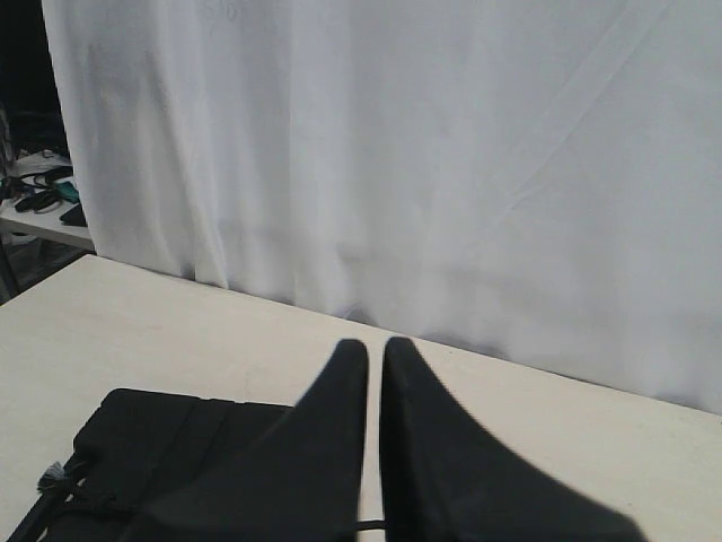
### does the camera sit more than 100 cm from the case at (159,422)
No

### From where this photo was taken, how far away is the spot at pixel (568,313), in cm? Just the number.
67.4

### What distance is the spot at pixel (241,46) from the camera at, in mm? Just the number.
676

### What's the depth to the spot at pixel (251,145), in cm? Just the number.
74.1

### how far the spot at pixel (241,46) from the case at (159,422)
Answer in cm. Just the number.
43.9

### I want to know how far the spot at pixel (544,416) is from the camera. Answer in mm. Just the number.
654

